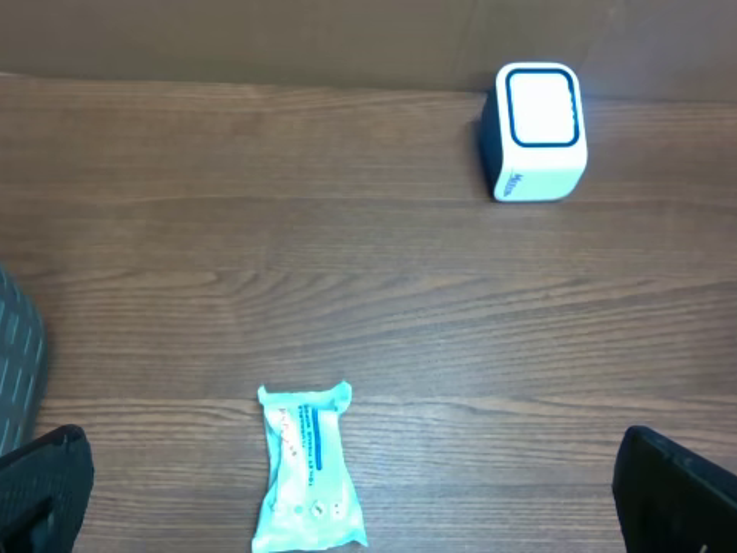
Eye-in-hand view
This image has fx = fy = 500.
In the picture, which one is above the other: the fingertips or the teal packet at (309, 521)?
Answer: the fingertips
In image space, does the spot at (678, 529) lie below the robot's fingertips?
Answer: yes
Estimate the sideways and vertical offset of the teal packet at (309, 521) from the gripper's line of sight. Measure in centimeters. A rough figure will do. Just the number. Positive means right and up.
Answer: (-3, -26)
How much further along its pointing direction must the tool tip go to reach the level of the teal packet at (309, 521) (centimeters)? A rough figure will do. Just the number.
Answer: 19
